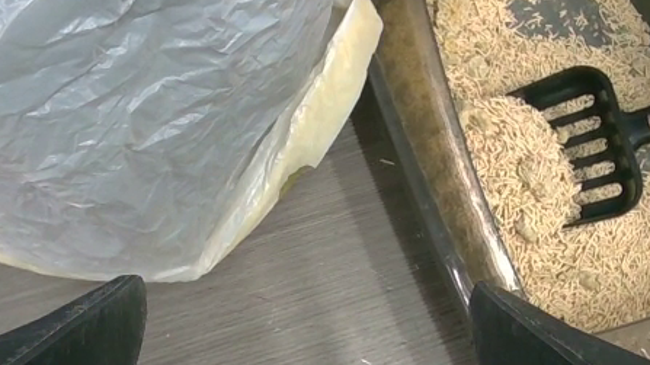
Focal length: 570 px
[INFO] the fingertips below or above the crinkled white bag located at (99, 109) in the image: Below.
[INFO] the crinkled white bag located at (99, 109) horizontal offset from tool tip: Left by 5.7 centimeters.
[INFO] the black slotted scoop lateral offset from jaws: Right by 19.3 centimeters.
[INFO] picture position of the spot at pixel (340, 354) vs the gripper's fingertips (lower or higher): Lower.
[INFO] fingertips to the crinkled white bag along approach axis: 4.1 centimeters.
